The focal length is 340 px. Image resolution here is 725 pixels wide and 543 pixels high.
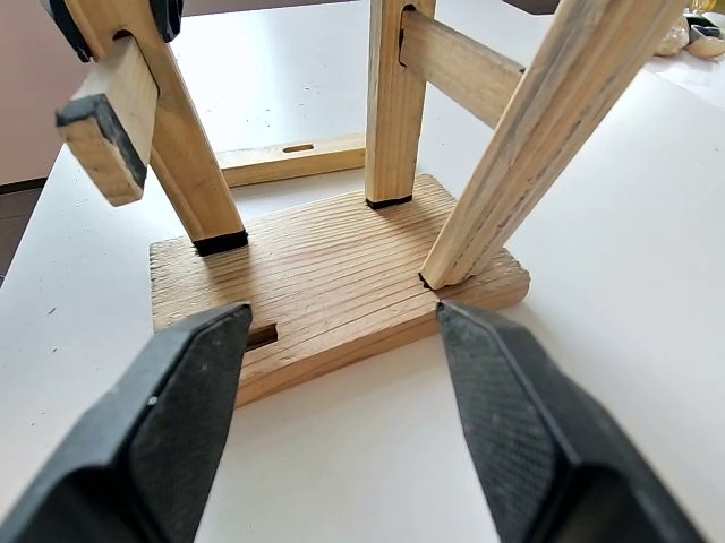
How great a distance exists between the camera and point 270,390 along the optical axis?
0.611 feet

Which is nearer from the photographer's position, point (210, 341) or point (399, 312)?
point (210, 341)

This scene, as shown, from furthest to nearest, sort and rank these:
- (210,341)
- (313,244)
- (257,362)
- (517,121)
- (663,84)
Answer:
(663,84)
(313,244)
(257,362)
(517,121)
(210,341)

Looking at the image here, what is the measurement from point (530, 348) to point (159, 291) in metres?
0.213

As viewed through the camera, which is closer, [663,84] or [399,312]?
[399,312]

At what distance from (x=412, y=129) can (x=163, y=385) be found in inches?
8.50

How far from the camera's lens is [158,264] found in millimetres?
228

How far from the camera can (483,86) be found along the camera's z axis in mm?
150

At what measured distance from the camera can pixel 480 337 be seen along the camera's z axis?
7.5cm

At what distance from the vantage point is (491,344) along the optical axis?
0.070 metres

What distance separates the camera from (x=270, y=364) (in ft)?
0.589

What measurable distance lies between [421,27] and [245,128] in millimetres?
274

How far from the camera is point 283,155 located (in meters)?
0.321

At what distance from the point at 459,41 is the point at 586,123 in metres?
0.081

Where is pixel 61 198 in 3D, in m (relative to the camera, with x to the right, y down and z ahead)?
(-0.277, -0.087, 0.323)

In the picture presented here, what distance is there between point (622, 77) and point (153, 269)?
0.250m

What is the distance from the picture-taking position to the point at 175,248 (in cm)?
23.7

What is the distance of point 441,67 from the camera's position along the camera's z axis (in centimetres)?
17.2

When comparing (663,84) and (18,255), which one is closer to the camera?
(18,255)

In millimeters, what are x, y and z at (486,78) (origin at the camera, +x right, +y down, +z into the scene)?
(56, -91, 148)

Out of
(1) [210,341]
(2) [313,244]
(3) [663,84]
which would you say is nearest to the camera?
(1) [210,341]

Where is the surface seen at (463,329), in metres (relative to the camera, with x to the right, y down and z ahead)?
(0.027, 0.010, 0.086)
